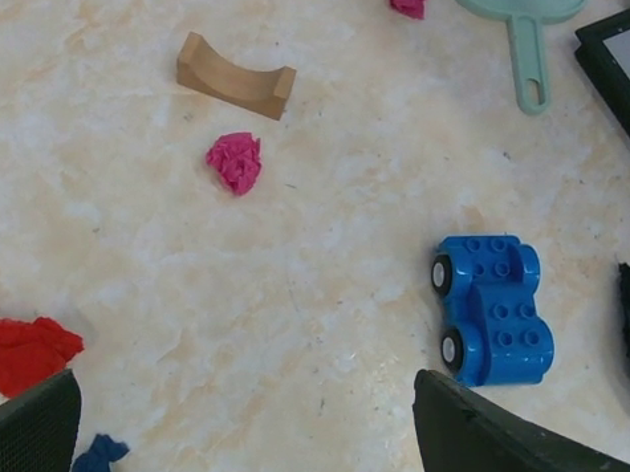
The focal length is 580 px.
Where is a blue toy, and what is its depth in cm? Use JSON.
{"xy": [496, 338], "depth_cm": 32.5}
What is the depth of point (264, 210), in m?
0.375
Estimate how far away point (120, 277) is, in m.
0.356
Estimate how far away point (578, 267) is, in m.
0.384
